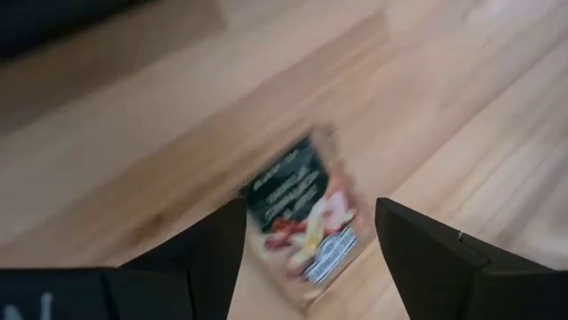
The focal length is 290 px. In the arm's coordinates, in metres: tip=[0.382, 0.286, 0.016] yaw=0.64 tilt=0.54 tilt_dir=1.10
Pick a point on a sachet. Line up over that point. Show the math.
Sachet: at (302, 227)
Spot straight below the gripper: (287, 201)
Error right in the image ≈ 0.008 m
Error up in the image ≈ -0.014 m
Image right, in the arm's axes = (cos(yaw), sin(yaw)) = (cos(0.64), sin(0.64)) = (0.802, 0.597)
Image up, in the arm's axes = (-sin(yaw), cos(yaw)) = (-0.597, 0.802)
Move = error right · image right + error up · image up = 0.008 · (0.802, 0.597) + (-0.014) · (-0.597, 0.802) = (0.015, -0.006) m
Goal = tip + move = (0.382, 0.286) + (0.015, -0.006) = (0.397, 0.280) m
Length of the move = √(0.015² + (-0.006)²) = 0.016 m
Already lined up (within 0.02 m)? 0.016 < 0.02, so yes
